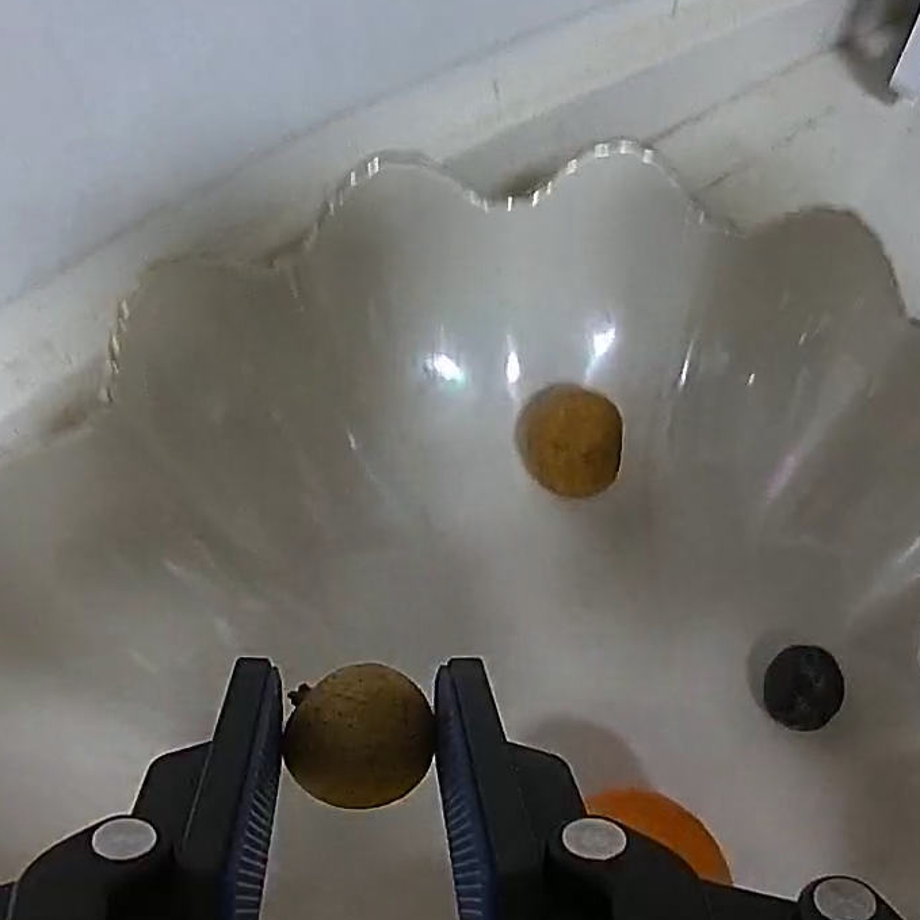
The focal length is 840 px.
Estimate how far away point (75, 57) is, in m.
0.157
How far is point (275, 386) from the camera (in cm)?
19.9
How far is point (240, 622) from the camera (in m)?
0.199
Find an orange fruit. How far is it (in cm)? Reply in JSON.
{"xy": [640, 801], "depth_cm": 15.2}
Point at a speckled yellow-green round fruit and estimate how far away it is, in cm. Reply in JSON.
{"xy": [362, 726], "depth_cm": 11.5}
